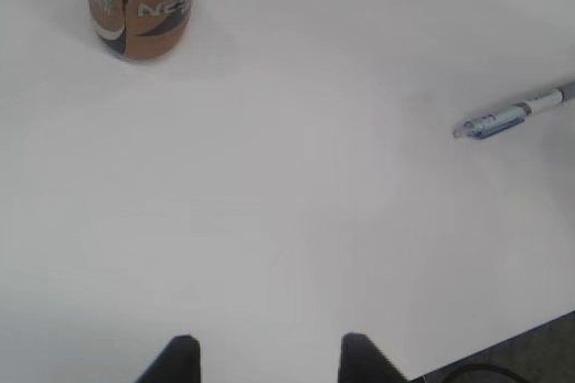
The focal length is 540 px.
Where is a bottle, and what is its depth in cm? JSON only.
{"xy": [141, 20], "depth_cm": 28.8}
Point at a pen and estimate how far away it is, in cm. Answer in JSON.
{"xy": [501, 119], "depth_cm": 38.7}
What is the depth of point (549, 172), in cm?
40.2
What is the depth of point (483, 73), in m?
0.400
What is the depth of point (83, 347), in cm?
30.3
